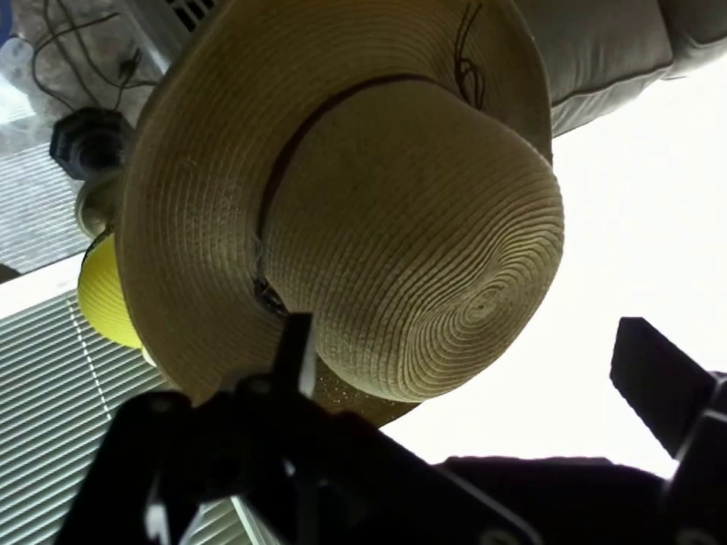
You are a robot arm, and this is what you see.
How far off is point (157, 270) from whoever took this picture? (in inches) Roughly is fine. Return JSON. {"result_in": 11}
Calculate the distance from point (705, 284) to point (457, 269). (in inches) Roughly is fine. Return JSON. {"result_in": 48}
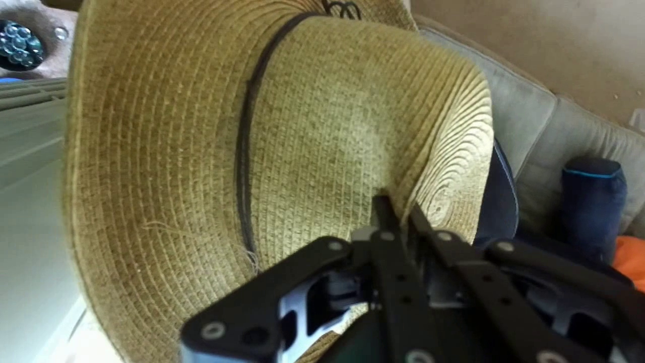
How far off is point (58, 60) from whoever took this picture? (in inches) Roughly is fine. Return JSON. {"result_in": 26}
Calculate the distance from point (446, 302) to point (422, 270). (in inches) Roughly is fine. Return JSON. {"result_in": 1}
